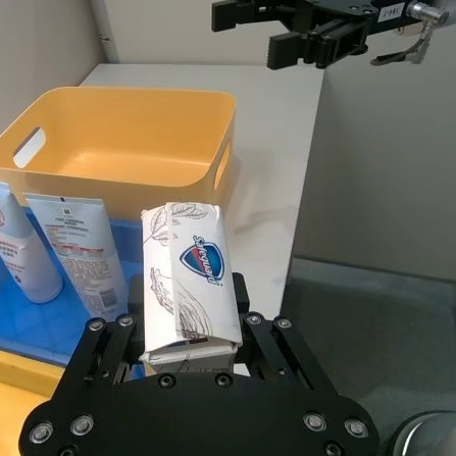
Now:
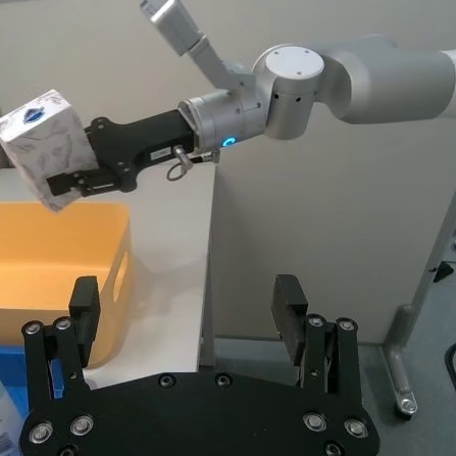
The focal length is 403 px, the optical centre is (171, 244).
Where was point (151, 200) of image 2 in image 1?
[251, 101]
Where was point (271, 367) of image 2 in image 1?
[348, 294]
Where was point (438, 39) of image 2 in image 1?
out of view
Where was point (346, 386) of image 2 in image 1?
on the gripper
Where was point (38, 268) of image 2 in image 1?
[137, 158]
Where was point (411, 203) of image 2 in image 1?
out of view
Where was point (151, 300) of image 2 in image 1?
[247, 197]
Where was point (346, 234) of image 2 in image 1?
out of view
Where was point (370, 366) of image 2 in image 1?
out of view
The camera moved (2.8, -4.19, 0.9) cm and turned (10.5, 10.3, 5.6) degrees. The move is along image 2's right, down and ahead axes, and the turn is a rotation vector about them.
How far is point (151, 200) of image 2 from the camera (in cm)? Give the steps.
Same point in image 1: (251, 101)
Lens distortion: small
With the camera's turn undone = (251, 101) rotated by (-10.5, -10.3, -5.6) degrees = (166, 178)
Parallax in y = 178 − 200 = -22 px
Pixels from centre = 178 − 244 = -66 px
Depth = (focal length × move down − pixels from centre × move ahead) ÷ parallax = (403 × (-4.19) − (-66) × 0.9) ÷ (-22) = (-1688.57 − (-59.4)) ÷ (-22) = -1629.17 ÷ (-22) = 74.1 cm
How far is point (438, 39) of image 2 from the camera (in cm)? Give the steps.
Same point in image 1: out of view, so can't triangulate
Depth by eye ≈ 63.7 cm
